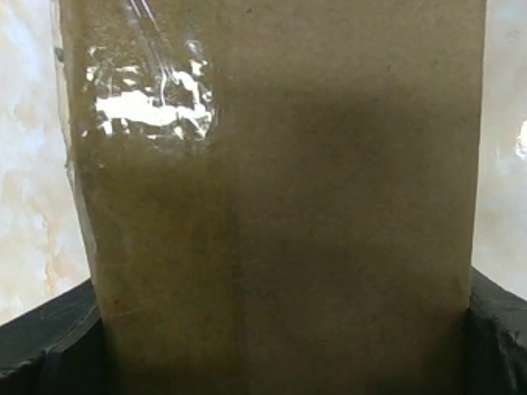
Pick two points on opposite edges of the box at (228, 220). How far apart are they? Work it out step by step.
True size ≈ 5.8 cm
Edge pixels: (81, 220), (471, 220)
Apparent size = 471 - 81 = 390 px
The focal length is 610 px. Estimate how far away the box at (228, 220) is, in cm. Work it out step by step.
Depth = focal length × true size / apparent size = 610 × 5.8 / 390 = 9.1 cm
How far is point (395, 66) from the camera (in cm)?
8.4
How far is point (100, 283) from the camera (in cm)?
9.3
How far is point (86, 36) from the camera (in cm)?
8.4
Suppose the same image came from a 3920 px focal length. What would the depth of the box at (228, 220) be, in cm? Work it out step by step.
Depth = focal length × true size / apparent size = 3920 × 5.8 / 390 = 58.3 cm
